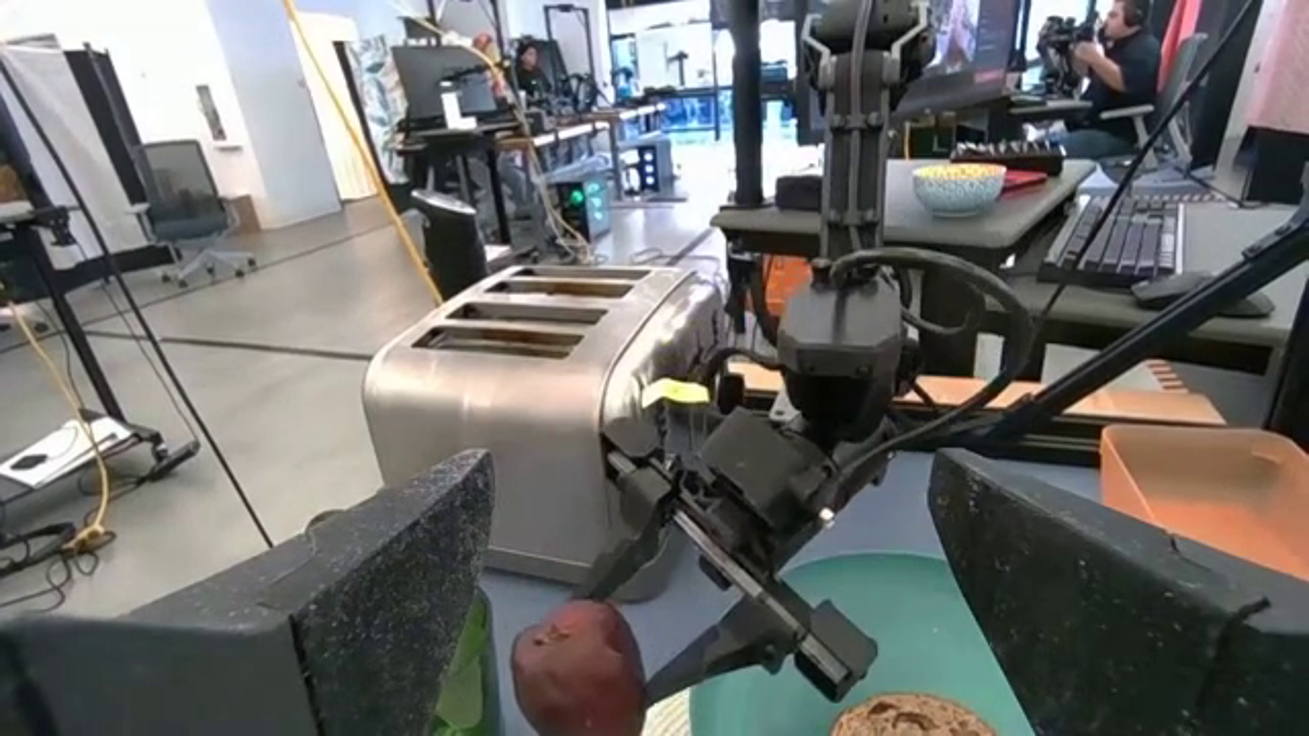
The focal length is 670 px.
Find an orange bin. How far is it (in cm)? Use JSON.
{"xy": [1211, 483], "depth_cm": 51.4}
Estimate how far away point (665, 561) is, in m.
0.52
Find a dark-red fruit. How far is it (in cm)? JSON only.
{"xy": [579, 673], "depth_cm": 29.9}
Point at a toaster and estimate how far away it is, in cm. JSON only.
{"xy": [534, 356], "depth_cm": 48.8}
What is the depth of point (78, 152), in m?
4.73
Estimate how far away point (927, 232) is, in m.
0.84
